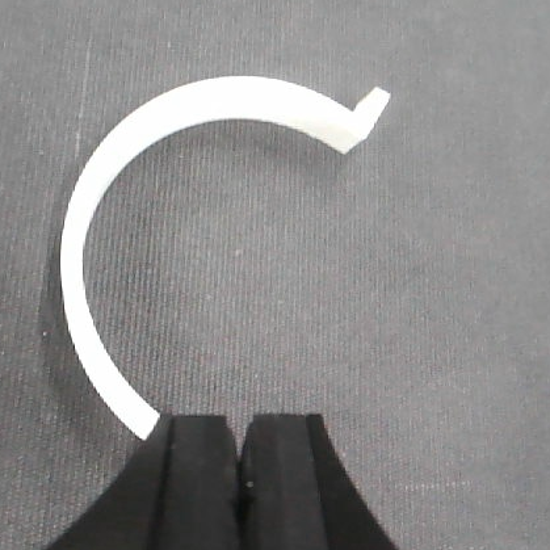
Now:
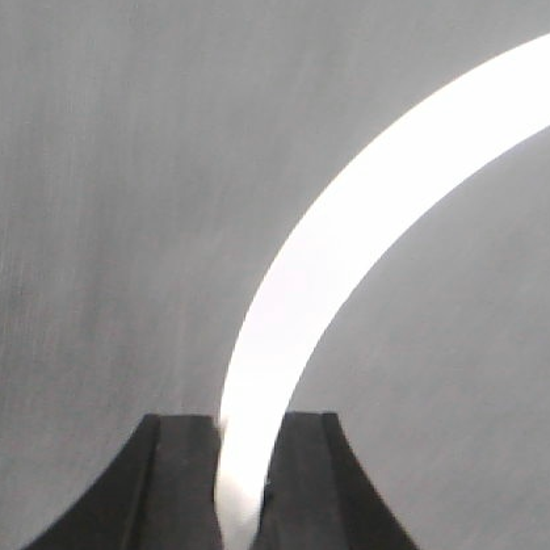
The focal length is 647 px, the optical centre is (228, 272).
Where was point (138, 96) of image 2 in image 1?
out of view
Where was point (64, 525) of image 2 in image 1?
on the gripper
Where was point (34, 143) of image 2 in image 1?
out of view
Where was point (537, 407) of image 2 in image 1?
[439, 167]
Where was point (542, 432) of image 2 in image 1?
[442, 190]
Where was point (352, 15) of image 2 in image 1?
out of view
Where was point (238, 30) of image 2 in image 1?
out of view
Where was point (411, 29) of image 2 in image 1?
out of view
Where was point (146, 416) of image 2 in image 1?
on the gripper
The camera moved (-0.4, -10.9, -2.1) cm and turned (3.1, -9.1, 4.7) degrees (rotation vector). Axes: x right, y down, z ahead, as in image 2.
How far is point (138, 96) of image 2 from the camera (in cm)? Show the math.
Same point in image 1: out of view, so can't triangulate
Estimated depth ≈ 34.9 cm
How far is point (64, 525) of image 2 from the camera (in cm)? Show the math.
Same point in image 1: it moves with the camera, so can't triangulate
Estimated depth ≈ 8.1 cm
